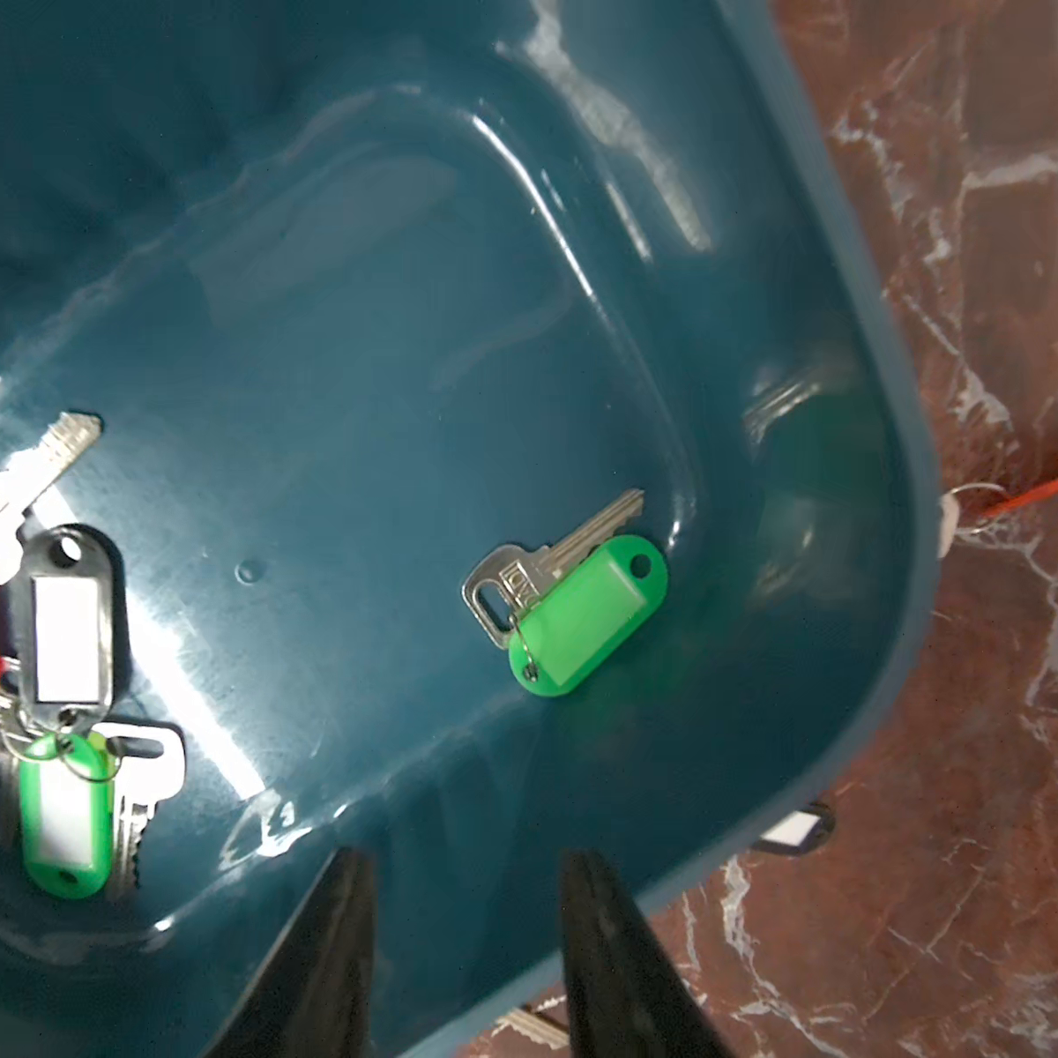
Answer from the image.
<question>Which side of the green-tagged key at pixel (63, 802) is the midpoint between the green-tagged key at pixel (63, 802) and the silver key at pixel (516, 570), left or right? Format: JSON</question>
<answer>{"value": "right"}</answer>
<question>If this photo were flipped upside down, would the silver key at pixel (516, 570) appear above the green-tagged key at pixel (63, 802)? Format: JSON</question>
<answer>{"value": "no"}</answer>
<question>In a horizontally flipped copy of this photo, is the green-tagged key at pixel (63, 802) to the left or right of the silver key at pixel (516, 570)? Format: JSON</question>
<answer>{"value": "right"}</answer>
